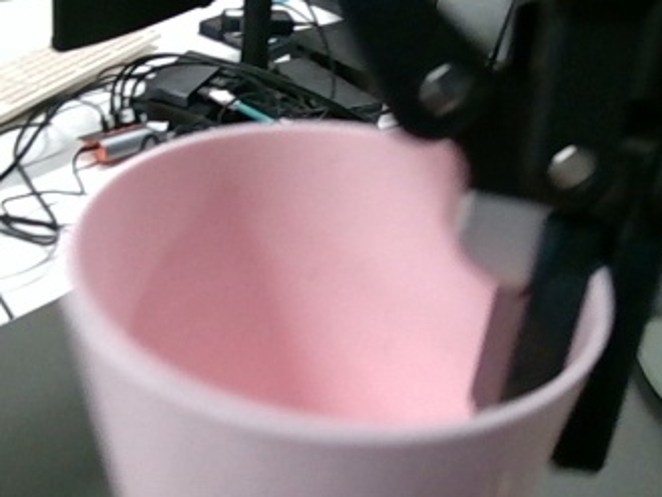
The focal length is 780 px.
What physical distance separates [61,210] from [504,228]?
0.829 m

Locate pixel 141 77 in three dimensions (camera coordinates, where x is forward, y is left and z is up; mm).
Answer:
(1097, 261, 236)

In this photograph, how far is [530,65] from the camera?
113 mm

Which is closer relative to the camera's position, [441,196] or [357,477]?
[357,477]

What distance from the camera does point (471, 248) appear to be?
124 millimetres

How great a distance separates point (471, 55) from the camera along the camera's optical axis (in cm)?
11.2

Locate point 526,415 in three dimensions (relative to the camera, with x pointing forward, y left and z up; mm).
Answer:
(90, -23, -20)

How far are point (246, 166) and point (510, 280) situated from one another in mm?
51

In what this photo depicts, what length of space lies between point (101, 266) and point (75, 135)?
953 millimetres

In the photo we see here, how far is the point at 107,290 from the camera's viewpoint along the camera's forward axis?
12.1 centimetres

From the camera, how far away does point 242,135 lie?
13.8cm

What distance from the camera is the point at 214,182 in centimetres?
13.8

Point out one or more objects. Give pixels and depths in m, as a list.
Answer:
- cup (296, 391): 0.159 m

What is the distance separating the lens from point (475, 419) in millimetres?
88

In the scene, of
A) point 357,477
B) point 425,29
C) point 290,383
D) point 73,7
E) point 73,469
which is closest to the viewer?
point 357,477

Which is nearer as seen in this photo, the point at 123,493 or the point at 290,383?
the point at 123,493

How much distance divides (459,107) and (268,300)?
0.057m

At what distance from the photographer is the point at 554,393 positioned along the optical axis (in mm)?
92
